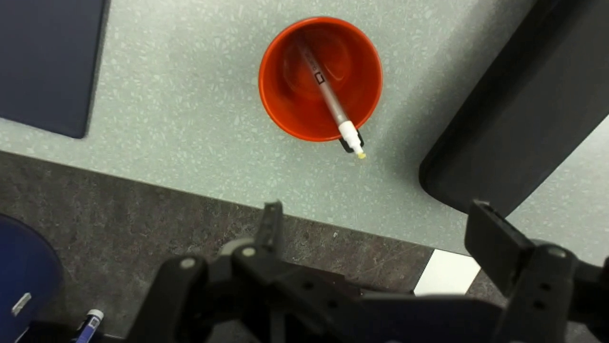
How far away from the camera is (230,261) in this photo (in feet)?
0.375

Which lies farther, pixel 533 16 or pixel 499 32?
pixel 499 32

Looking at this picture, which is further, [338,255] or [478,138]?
[338,255]

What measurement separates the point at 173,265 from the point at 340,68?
25.8cm

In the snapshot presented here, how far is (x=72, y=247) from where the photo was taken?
53.38 inches

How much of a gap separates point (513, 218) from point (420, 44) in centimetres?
24.1

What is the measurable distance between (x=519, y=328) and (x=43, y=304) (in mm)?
1695

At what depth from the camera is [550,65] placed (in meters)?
0.274

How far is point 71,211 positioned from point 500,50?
1432 mm

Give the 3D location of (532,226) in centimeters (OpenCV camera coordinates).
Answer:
(27.2, 6.5, 41.9)

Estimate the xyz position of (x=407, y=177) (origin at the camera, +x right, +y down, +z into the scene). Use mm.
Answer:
(111, 6, 384)

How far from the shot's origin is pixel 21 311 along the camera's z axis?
1208 mm

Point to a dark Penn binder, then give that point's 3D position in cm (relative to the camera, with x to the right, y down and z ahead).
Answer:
(47, 62), at (-23.1, -9.9, 31.3)

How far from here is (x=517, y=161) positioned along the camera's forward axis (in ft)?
1.022

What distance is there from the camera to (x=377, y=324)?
2.95 inches

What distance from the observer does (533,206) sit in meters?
0.407

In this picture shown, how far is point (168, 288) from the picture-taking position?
96mm

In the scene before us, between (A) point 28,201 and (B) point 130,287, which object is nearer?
(A) point 28,201

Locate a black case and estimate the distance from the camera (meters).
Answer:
(513, 114), 0.293 meters
